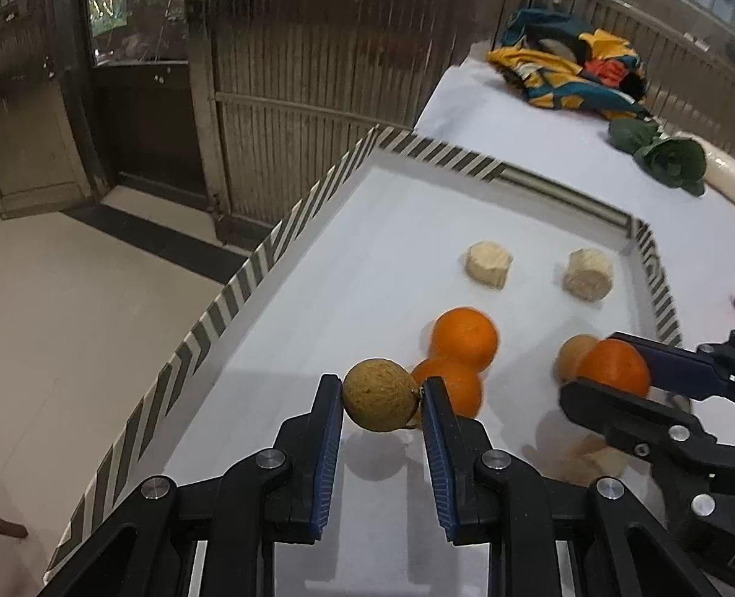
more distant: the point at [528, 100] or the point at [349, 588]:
the point at [528, 100]
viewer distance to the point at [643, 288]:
21.5 cm
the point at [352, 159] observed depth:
24.2 cm
